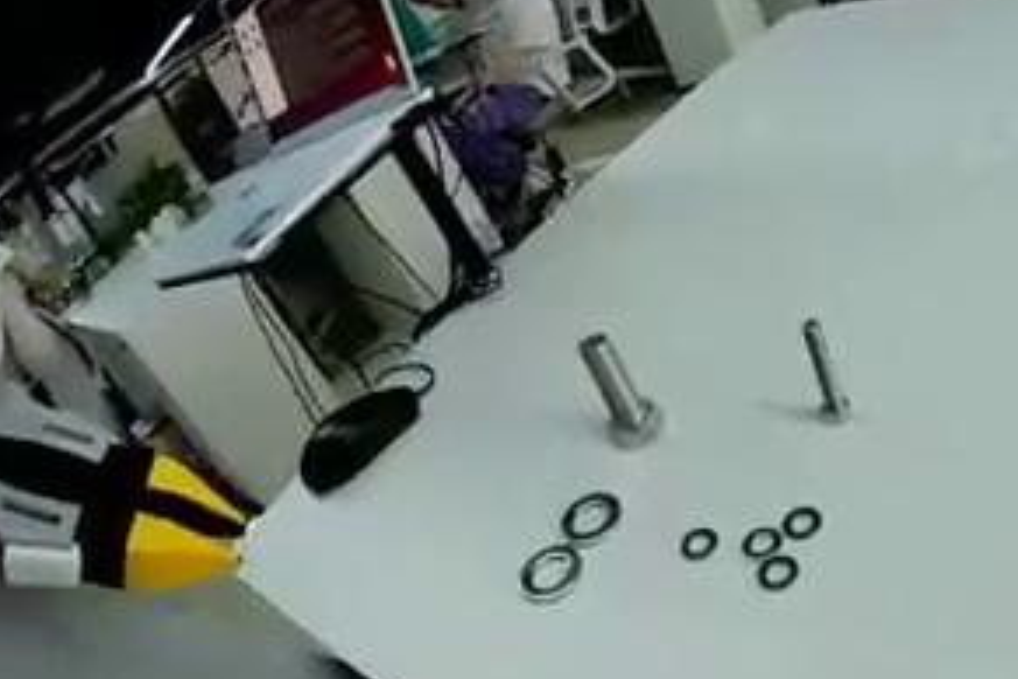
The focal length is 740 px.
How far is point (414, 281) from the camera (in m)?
2.383
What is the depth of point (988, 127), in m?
0.538
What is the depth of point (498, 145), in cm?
282.9
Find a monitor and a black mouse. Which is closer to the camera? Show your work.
Monitor: at (309, 15), depth ≈ 71.0 cm
Black mouse: at (372, 421), depth ≈ 55.4 cm
Depths: 55.4 < 71.0
Closer to the camera: black mouse
